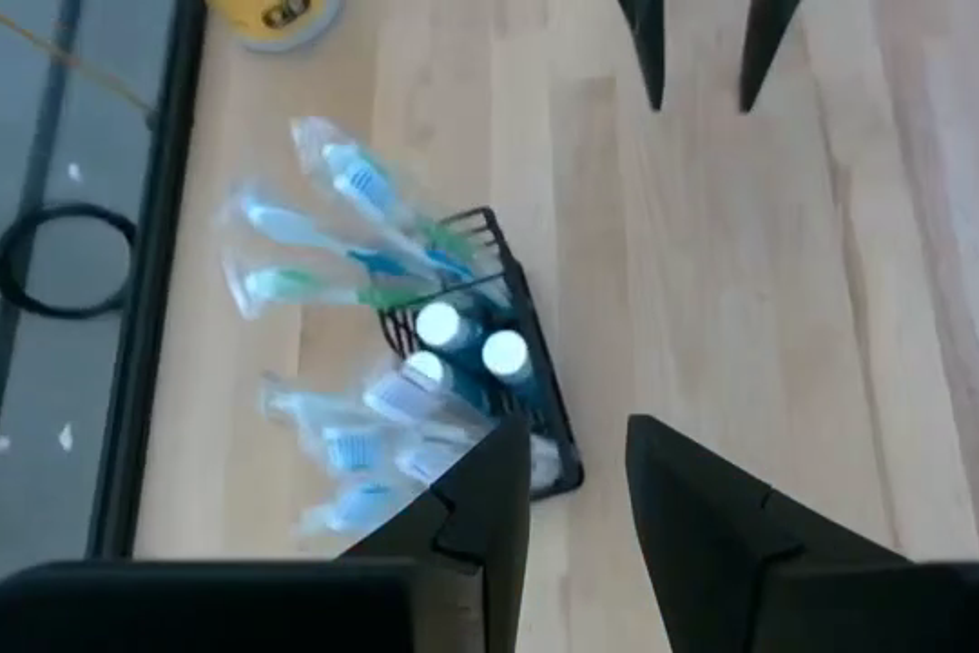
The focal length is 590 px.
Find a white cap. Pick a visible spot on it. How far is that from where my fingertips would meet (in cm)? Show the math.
Where the fingertips would meet: at (574, 434), depth: about 11.0 cm
White cap: at (504, 347), depth: about 29.3 cm
Ahead = object depth - fingertip depth = 29.3 - 11.0 = 18.3 cm
Right of the fingertips: about -1.7 cm
Down from the fingertips: about -1.2 cm
Distance = sqrt(ahead^2 + right^2 + down^2) = sqrt(18.3^2 + (-1.7)^2 + (-1.2)^2) = 18.4 cm
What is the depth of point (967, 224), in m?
0.374
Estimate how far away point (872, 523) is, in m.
0.341
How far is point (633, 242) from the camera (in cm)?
40.4
